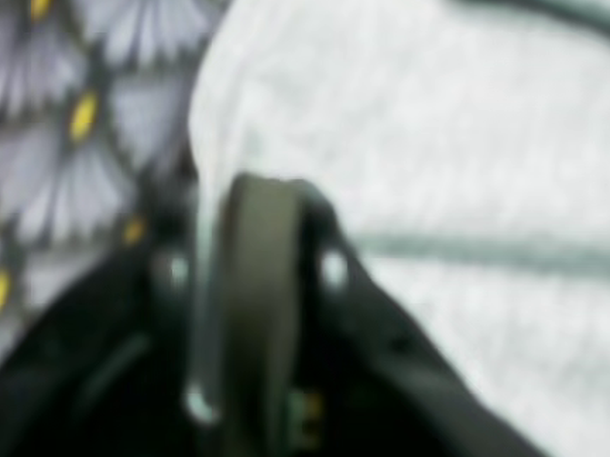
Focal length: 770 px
1. What is the distance between the camera and the spot at [54, 107]? In cm, please. No need to be exact. Return JSON.
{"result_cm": 15}
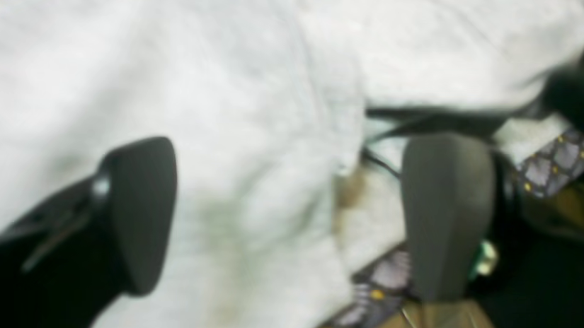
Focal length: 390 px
2. What is the distance between the camera and the spot at [292, 177]? In cm, please. No need to be exact. Return JSON.
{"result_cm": 15}
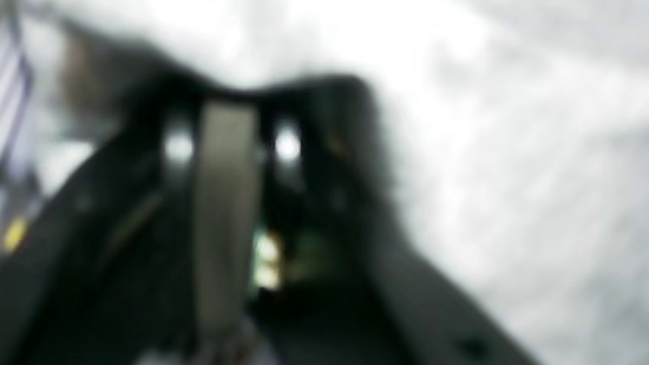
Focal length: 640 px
3. What is the distance between the camera and the spot at [30, 154]? In cm, please. No need to be exact. Return JSON.
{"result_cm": 9}
